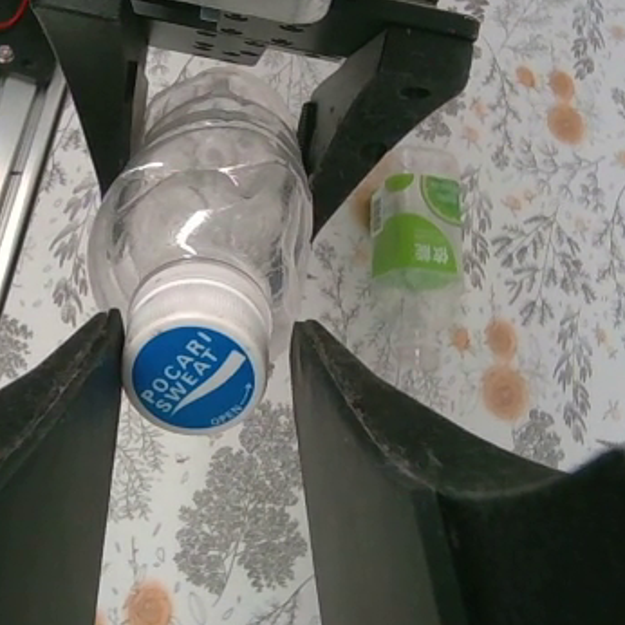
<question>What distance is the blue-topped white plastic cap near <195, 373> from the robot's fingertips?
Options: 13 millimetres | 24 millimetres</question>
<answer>13 millimetres</answer>
